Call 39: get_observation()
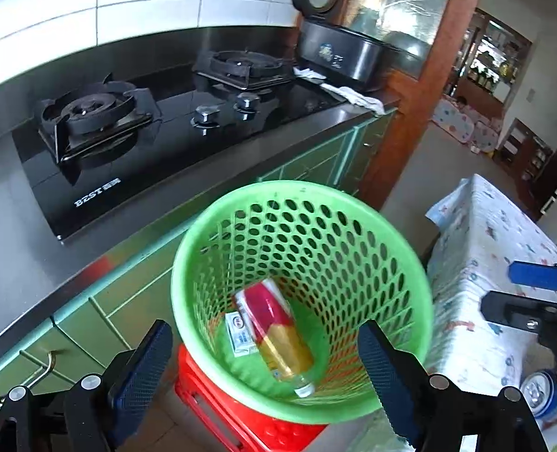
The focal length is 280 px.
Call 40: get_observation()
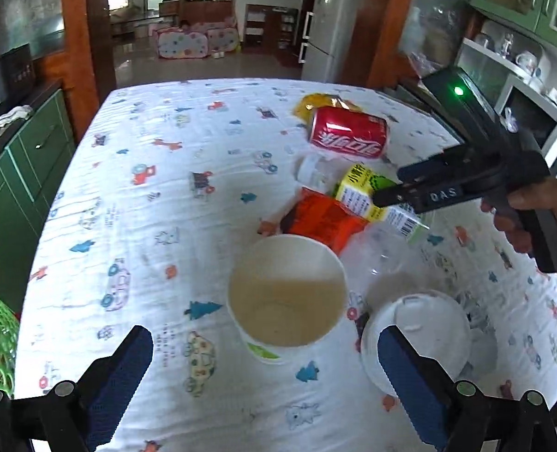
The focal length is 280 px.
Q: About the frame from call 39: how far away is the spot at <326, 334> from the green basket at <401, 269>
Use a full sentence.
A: The estimated distance from the spot at <326, 334> to the green basket at <401, 269> is 20.4 cm.
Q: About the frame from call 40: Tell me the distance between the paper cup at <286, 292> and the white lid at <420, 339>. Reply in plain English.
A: Straight-line distance, the paper cup at <286, 292> to the white lid at <420, 339>: 11.0 cm.
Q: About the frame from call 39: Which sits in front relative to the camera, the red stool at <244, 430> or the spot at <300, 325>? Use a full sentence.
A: Looking at the red stool at <244, 430> and the spot at <300, 325>, the camera sits closer to the red stool at <244, 430>.
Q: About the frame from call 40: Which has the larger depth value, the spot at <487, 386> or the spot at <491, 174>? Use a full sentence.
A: Comparing how far the spot at <487, 386> and the spot at <491, 174> are from the camera, the farther is the spot at <487, 386>.
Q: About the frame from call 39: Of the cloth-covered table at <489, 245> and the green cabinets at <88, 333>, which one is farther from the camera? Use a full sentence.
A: From the camera's viewpoint, the farther of the green cabinets at <88, 333> and the cloth-covered table at <489, 245> is the cloth-covered table.
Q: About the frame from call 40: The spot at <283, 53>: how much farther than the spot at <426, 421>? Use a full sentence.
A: From the camera, the spot at <283, 53> is more distant than the spot at <426, 421> by 353.7 cm.
